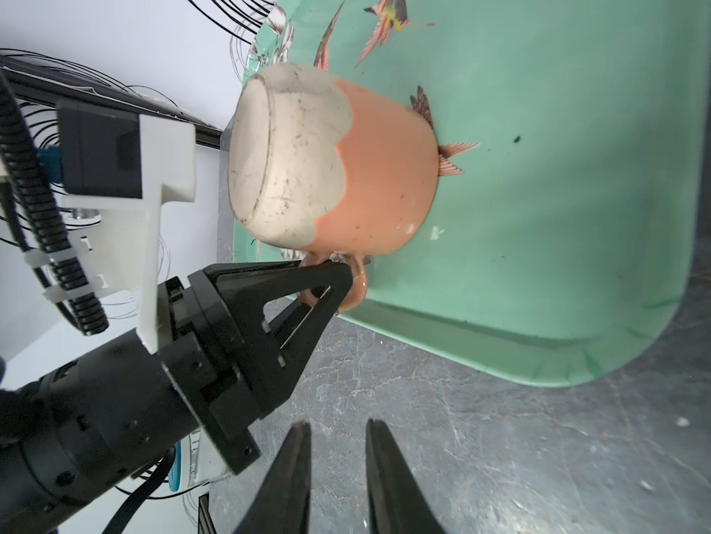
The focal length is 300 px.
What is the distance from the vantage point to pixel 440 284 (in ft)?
0.554

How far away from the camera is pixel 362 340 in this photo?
0.224m

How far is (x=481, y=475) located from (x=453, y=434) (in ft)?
0.065

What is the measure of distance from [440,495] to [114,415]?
0.542 ft

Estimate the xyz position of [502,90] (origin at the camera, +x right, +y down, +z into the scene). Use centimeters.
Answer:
(6.9, -7.8, 14.5)

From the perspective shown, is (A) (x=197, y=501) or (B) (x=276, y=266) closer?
(B) (x=276, y=266)

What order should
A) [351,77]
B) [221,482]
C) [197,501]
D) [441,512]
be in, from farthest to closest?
[197,501], [221,482], [351,77], [441,512]

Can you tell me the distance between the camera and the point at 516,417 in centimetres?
13.9

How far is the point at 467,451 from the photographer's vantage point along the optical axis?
0.512 ft

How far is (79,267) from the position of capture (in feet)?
0.337

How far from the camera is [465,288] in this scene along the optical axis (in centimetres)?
15.8

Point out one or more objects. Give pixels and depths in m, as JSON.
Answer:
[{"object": "mug", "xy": [336, 170], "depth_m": 0.136}, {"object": "grey table", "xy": [521, 439], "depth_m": 0.137}, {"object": "green tray", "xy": [567, 208], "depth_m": 0.124}]

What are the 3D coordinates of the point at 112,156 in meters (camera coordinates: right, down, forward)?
(-0.086, -0.036, 0.100)

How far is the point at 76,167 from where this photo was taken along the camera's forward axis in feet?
0.308

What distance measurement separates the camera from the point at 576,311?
0.120 metres

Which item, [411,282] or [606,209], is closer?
[606,209]

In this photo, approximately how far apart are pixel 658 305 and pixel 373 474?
0.093 m

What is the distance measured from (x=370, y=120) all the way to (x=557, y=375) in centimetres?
12.4
